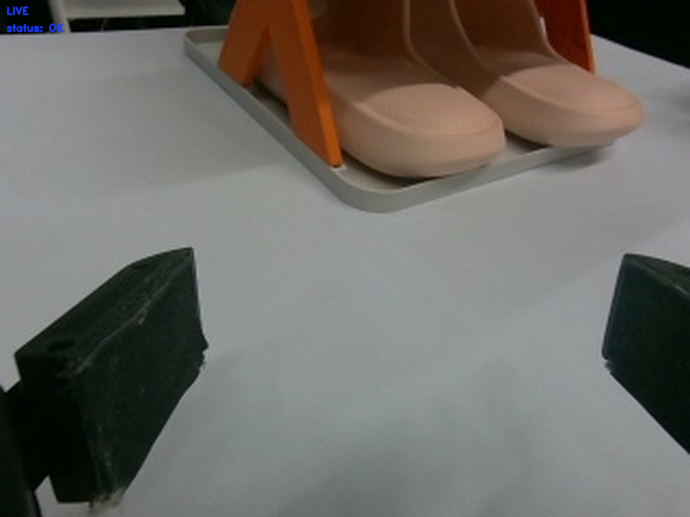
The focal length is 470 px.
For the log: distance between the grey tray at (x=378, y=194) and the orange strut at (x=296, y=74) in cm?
7 cm

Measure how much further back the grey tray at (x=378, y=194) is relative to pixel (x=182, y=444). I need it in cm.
9 cm

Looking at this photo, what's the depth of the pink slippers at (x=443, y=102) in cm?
25 cm

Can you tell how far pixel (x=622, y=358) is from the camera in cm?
9 cm

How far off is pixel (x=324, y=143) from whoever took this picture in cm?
23 cm

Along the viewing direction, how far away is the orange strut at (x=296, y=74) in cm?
23 cm

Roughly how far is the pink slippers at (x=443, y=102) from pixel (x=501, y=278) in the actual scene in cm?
10 cm

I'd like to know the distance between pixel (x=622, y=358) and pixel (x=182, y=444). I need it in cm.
11 cm

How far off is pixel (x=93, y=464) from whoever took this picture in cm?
6 cm

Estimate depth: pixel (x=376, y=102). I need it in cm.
24 cm

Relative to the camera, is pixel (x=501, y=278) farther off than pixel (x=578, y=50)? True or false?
false

